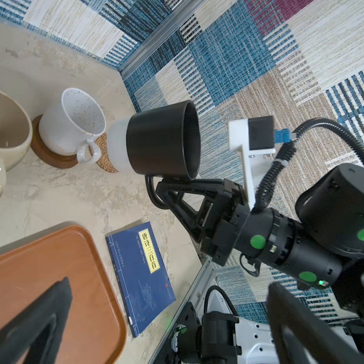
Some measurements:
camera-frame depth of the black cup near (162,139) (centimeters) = 22.0
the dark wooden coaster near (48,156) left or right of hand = left
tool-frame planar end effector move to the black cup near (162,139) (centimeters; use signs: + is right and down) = (-0.3, -2.2)
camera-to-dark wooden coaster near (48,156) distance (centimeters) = 38.0
